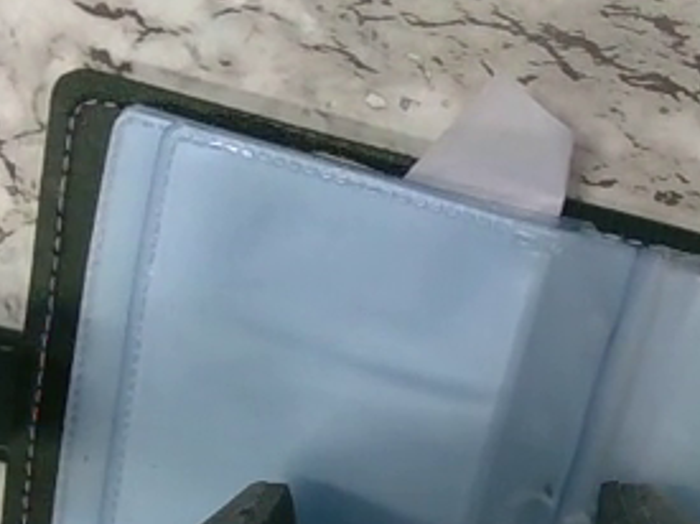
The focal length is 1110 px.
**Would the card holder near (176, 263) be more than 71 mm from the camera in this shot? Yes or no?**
yes

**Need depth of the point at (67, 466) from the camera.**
approx. 167 mm

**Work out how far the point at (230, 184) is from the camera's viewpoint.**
approx. 148 mm

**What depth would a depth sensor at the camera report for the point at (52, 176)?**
approx. 168 mm

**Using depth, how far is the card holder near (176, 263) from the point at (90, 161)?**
approx. 21 mm

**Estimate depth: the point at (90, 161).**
approx. 162 mm

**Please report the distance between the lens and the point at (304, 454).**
approx. 150 mm

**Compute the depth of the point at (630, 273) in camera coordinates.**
approx. 137 mm

